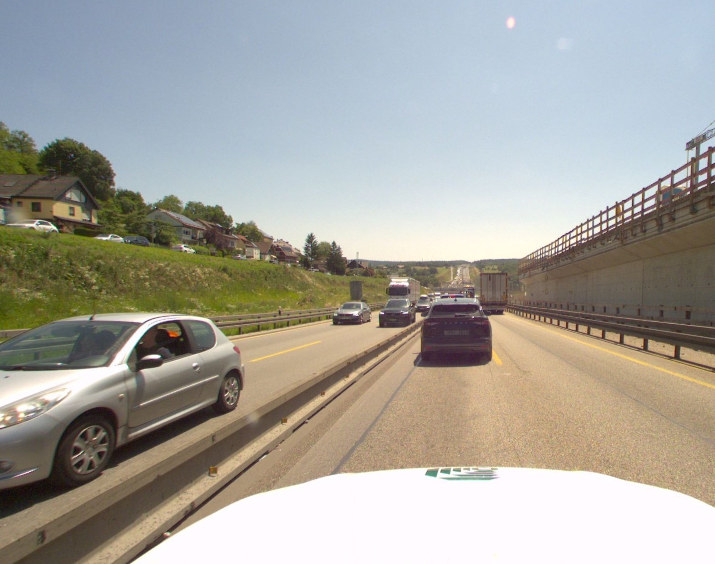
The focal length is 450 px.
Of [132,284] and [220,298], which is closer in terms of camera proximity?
[132,284]

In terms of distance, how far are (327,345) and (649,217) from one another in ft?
48.0

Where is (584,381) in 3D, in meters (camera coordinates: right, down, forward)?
(4.17, 1.80, 7.44)

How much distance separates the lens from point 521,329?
21.4 meters

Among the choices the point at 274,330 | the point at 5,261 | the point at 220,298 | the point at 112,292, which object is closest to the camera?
the point at 274,330

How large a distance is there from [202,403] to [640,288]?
21.9m

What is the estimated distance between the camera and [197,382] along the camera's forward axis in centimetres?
596

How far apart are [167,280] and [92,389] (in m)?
42.6

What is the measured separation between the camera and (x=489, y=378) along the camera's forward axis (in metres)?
8.23

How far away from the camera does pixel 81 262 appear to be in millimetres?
34208

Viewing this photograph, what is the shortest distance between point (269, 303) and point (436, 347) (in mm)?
46634

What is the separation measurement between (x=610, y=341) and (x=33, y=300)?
86.7 feet

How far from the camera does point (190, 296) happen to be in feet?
136

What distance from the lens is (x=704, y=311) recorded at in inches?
481

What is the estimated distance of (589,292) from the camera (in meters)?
29.6

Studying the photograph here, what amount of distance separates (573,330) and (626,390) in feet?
47.7

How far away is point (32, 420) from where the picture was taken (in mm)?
4711

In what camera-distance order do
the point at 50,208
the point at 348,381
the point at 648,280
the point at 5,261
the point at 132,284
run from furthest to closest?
the point at 50,208, the point at 132,284, the point at 5,261, the point at 648,280, the point at 348,381

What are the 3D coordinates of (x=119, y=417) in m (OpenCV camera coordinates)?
(-2.19, 1.30, 4.86)

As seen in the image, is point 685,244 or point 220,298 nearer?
point 685,244

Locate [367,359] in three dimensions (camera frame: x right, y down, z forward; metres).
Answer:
(0.31, 1.72, 10.14)

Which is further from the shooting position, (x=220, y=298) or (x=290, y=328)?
(x=220, y=298)

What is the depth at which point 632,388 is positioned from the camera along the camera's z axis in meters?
6.57
